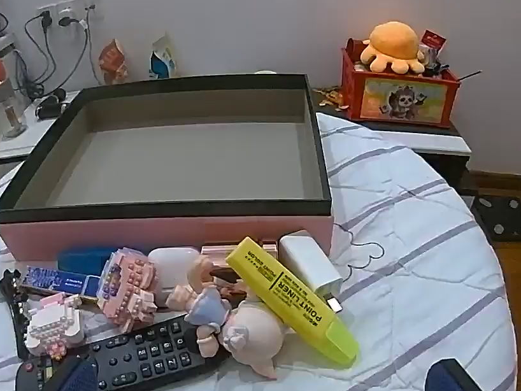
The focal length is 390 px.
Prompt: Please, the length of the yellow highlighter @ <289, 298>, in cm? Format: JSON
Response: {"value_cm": 10.3}

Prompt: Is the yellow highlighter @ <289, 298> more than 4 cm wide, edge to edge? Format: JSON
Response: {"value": false}

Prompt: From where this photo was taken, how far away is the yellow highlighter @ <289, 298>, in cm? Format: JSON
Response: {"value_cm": 23.7}

